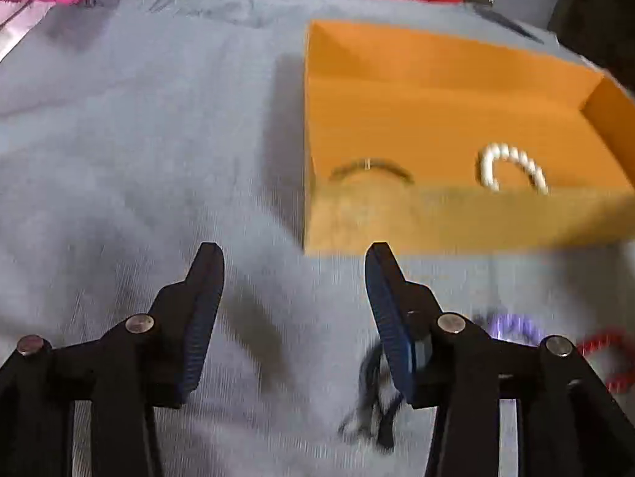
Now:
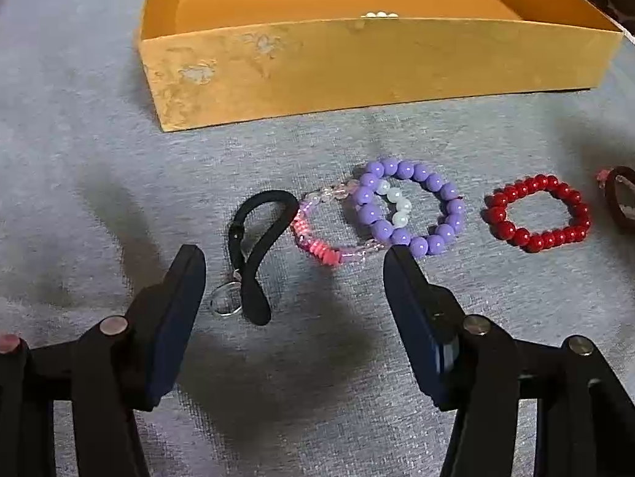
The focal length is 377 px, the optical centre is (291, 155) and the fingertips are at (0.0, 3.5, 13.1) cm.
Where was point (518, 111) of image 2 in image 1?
[604, 263]
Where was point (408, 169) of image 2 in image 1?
[519, 324]
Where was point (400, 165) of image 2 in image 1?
[514, 319]
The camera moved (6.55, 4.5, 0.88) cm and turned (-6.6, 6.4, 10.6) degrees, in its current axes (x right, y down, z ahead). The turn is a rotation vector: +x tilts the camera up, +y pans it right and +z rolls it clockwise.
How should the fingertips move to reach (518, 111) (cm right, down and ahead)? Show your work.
In image 1: (604, 263)
Lens distortion: too large to triangulate
Depth ≈ 23.1 cm
Right of the camera ≈ 16.1 cm
Down from the camera ≈ -3.1 cm
From the fingertips = (right, down, depth) - fingertips = (16.1, -3.1, 23.1) - (0.0, 3.5, 13.1) = (16.1, -6.6, 10.0) cm
Between the fingers? no
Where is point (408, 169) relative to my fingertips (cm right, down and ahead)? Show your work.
In image 1: (519, 324)
Lens distortion: too large to triangulate
Depth ≈ 18.7 cm
Right of the camera ≈ 6.0 cm
Down from the camera ≈ 0.7 cm
From the fingertips = (right, down, depth) - fingertips = (6.0, 0.7, 18.7) - (0.0, 3.5, 13.1) = (6.0, -2.8, 5.6) cm
Between the fingers? no
